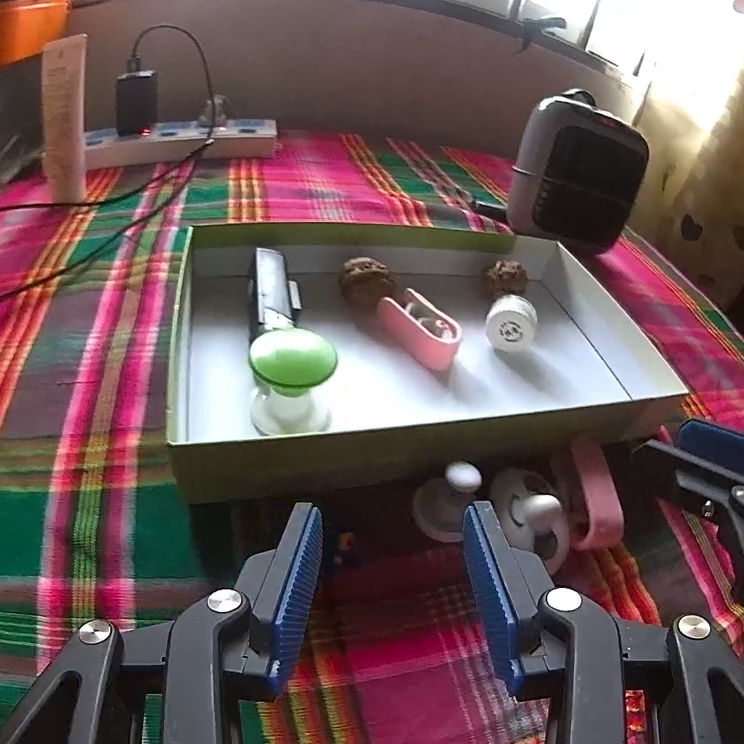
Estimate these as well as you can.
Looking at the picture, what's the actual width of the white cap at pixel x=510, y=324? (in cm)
2.8

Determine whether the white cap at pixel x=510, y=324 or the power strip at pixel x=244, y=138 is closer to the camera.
white cap

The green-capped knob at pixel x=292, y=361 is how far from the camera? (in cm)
15.9

